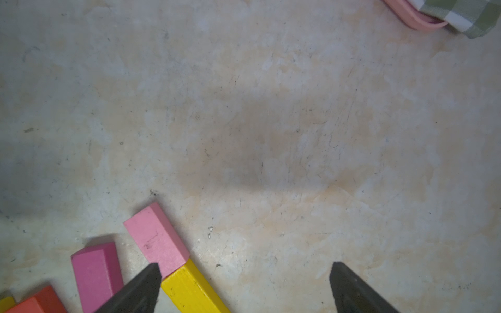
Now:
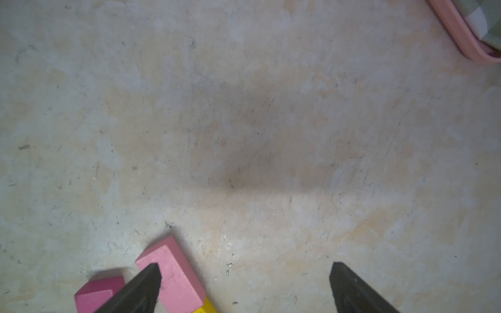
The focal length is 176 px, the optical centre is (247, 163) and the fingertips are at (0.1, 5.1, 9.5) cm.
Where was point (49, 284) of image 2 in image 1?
[50, 251]
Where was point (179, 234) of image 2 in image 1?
[163, 201]
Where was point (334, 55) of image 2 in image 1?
[289, 35]
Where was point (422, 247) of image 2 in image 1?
[394, 205]
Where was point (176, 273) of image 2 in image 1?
[160, 232]
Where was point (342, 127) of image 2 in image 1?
[303, 97]
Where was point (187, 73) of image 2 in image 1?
[162, 60]
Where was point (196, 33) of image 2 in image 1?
[168, 27]
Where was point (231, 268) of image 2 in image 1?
[212, 231]
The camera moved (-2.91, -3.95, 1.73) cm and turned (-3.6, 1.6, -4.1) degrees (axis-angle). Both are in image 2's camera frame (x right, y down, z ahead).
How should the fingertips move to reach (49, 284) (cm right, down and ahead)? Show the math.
Same point in image 1: (50, 251)
Lens distortion: small
With the camera's turn undone = (50, 251) rotated by (3.6, -1.6, 4.1) degrees = (39, 226)
Parallax in y = 226 - 284 = -58 px
Pixels from centre = 226 - 163 = 63 px
Depth = (focal length * move down - pixels from centre * move ahead) / parallax = (176 * (-3.95) - 63 * 1.73) / (-58) = (-695.2 - 108.99) / (-58) = -804.19 / (-58) = 13.9 cm
Right of the camera ≈ -15.8 cm
Down from the camera ≈ 8.9 cm
Offset = (right, down, depth) - fingertips = (-15.8, 8.9, 13.9) - (0.1, 5.1, 9.5) = (-15.9, 3.8, 4.4) cm
Between the fingers? no
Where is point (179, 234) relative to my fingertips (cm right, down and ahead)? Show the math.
Same point in image 1: (163, 201)
Lens distortion: small
With the camera's turn undone = (163, 201) rotated by (3.6, -1.6, 4.1) degrees = (156, 184)
Parallax in y = 184 - 234 = -50 px
Pixels from centre = 184 - 163 = 21 px
Depth = (focal length * move down - pixels from centre * move ahead) / parallax = (176 * (-3.95) - 21 * 1.73) / (-50) = (-695.2 - 36.33) / (-50) = -731.53 / (-50) = 14.6 cm
Right of the camera ≈ -5.7 cm
Down from the camera ≈ 5.5 cm
Offset = (right, down, depth) - fingertips = (-5.7, 5.5, 14.6) - (0.1, 5.1, 9.5) = (-5.8, 0.4, 5.1) cm
Between the fingers? no
